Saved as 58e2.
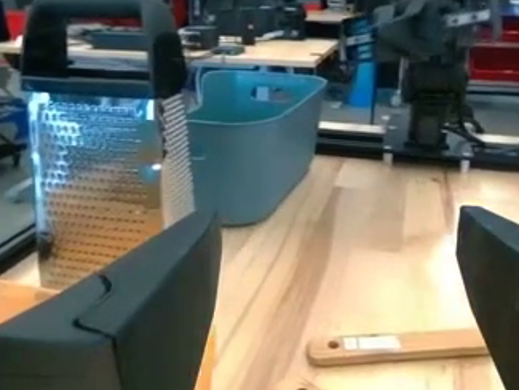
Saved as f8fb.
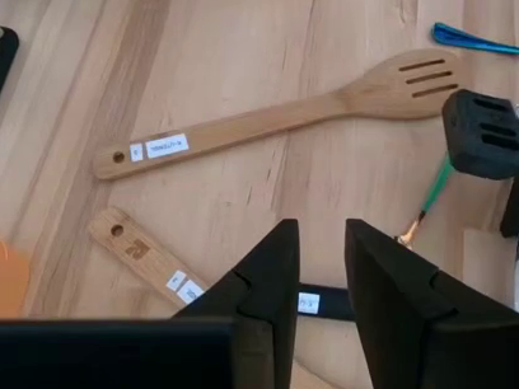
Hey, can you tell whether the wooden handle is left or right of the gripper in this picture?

left

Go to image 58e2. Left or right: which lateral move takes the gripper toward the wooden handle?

right

